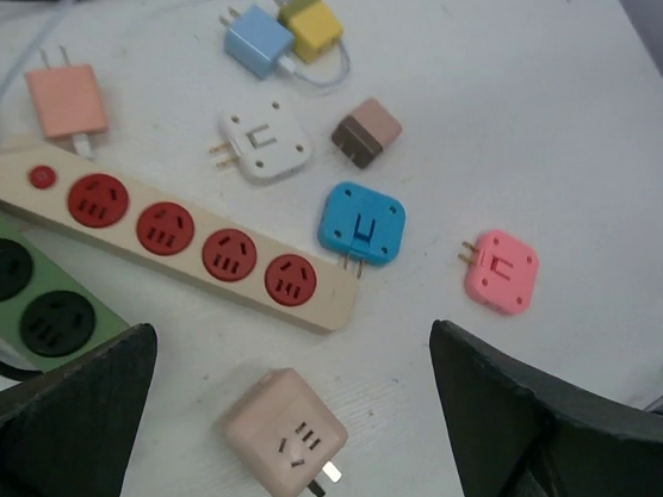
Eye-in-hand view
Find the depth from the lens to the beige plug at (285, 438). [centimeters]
Around 26.7 cm.

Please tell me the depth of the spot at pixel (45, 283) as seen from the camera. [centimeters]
The camera is 24.8 cm from the spot at pixel (45, 283).

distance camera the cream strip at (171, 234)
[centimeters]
About 29.7 cm.

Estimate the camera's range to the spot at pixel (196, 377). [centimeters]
About 31.0 cm.

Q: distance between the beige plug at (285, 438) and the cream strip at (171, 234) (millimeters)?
Close to 145 mm.

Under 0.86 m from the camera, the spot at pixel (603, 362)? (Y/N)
Y

